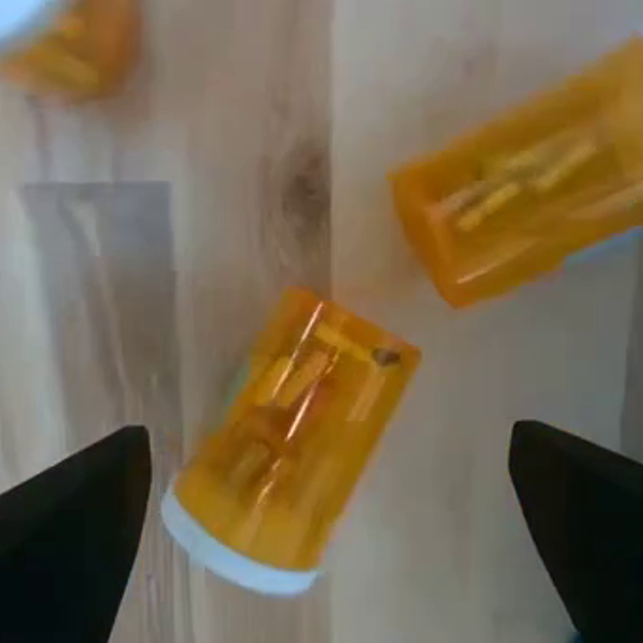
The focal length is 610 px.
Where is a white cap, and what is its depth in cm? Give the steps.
Location: (258, 576)
Edge pixels: (161, 511), (299, 591)
Size in the image = √((299 − 161)² + (591 − 511)²) = 160 px
Real size ≈ 3.8 cm
Depth = focal length × real size ÷ size in the image = 610 × 3.8 ÷ 160 = 14.5 cm
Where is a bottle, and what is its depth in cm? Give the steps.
Location: (617, 153)
Edge pixels: (541, 94), (612, 237)
Size in the image = √((612 − 541)² + (237 − 94)²) = 160 px
Real size ≈ 3.7 cm
Depth = focal length × real size ÷ size in the image = 610 × 3.7 ÷ 160 = 14.1 cm
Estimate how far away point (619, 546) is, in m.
0.077
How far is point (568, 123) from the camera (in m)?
0.134
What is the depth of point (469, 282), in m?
0.139
